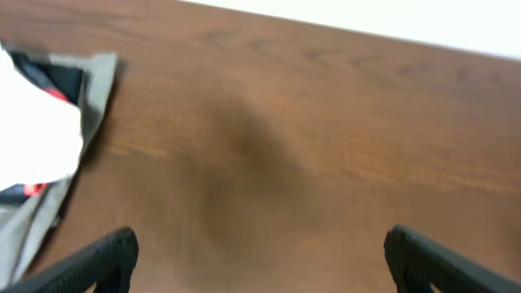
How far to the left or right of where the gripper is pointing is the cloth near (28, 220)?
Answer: It's 0.244 metres left.
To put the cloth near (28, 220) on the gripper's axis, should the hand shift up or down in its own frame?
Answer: Move the gripper down.
